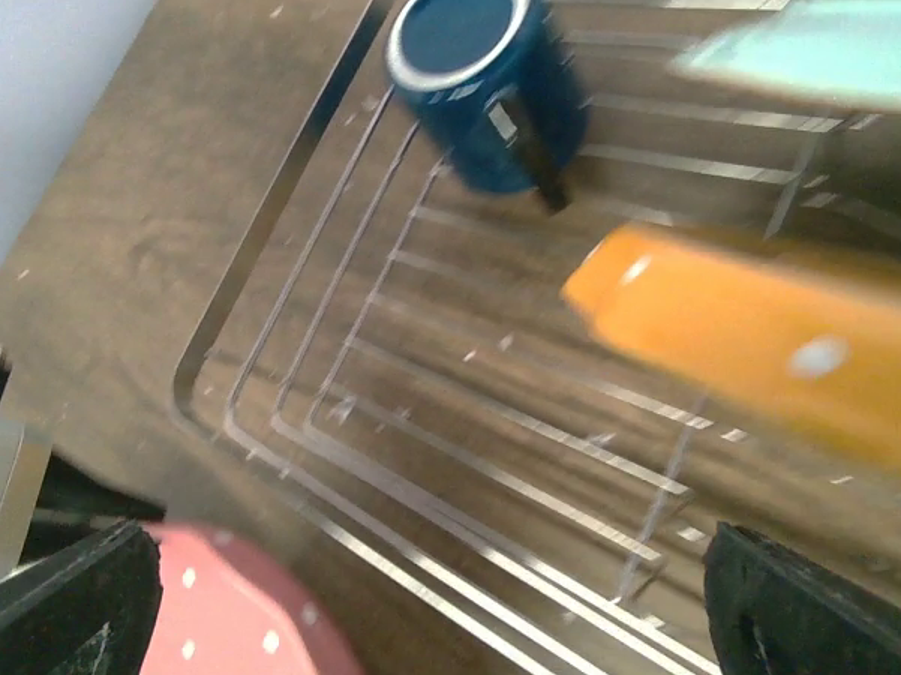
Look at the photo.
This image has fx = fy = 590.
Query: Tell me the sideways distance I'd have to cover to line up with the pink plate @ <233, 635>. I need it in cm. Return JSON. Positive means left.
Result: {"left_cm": 8.4}
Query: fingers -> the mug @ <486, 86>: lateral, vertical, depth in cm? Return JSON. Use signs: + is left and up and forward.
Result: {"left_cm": -2.4, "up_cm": 6.7, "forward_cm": 21.1}
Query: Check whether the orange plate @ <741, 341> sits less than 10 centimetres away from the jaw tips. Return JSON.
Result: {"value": true}
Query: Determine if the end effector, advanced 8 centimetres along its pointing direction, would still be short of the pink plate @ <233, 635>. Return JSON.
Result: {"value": true}
